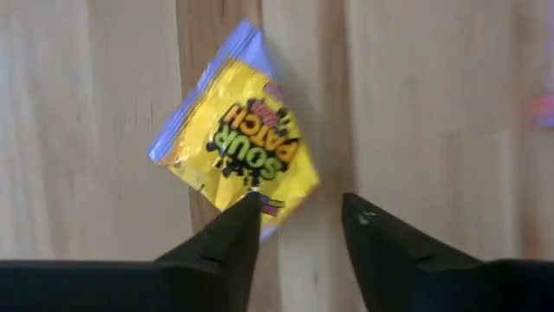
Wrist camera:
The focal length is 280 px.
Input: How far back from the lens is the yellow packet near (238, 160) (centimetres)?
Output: 13.1 centimetres from the camera.
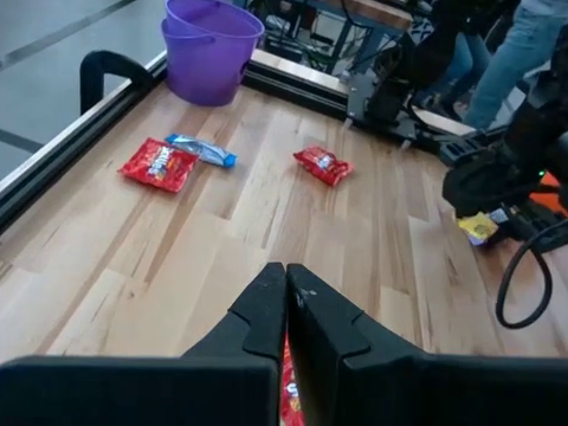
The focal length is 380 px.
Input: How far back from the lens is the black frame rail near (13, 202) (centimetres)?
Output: 33.1 centimetres from the camera.
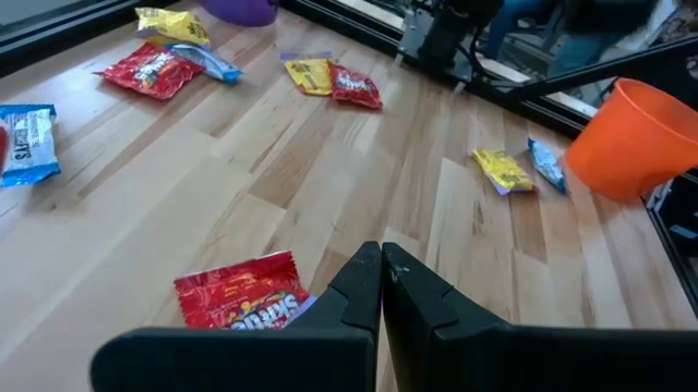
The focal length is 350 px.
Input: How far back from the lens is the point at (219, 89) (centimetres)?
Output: 38.6 centimetres from the camera.
